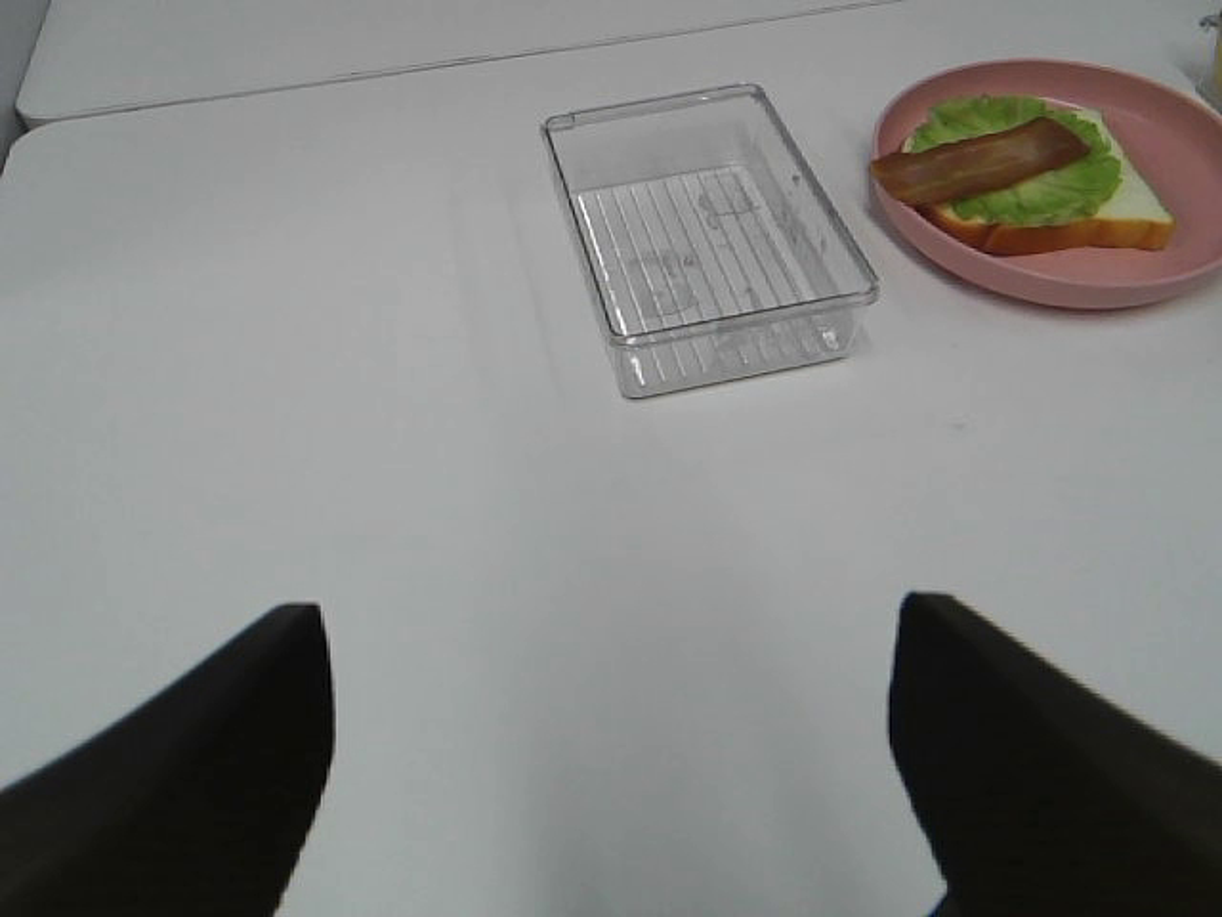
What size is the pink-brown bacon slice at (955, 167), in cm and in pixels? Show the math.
Physical size ~ 12.1 cm
Opposite edges: (882, 186), (1079, 138)
Size in pixels = sqrt((1079 - 882)**2 + (186 - 138)**2) = 203 px
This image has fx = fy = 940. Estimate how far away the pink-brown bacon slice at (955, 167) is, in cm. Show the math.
Depth = focal length * physical size / size in pixels = 940 * 12.1 / 203 = 56.0 cm
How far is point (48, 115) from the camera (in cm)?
65.4
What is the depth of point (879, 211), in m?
0.562
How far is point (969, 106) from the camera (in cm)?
57.1
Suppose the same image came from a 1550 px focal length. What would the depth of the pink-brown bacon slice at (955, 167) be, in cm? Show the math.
Depth = focal length * physical size / size in pixels = 1550 * 12.1 / 203 = 92.4 cm
